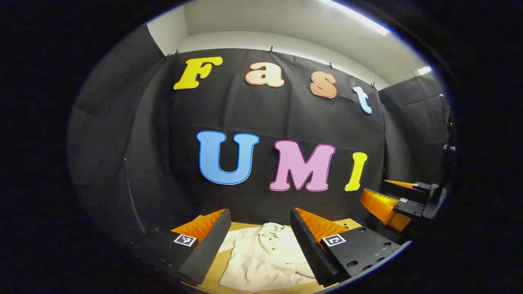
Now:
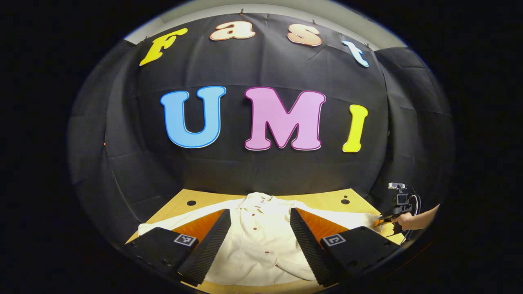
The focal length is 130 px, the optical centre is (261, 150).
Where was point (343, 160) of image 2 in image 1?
[345, 196]
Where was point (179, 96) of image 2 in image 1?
[216, 137]
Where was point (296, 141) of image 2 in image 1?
[309, 184]
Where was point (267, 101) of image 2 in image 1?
[291, 153]
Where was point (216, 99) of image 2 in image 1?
[250, 146]
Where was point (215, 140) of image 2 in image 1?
[244, 180]
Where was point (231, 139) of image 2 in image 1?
[257, 179]
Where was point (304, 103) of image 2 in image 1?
[318, 155]
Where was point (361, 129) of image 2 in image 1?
[361, 172]
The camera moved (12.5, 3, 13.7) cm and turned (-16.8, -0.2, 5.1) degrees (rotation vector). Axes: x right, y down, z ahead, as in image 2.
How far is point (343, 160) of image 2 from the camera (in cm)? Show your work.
Match in image 1: (345, 196)
Lens distortion: too large to triangulate
Estimated depth ≈ 60.9 cm
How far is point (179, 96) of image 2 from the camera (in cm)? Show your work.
Match in image 1: (216, 137)
Lens distortion: too large to triangulate
Estimated depth ≈ 46.6 cm
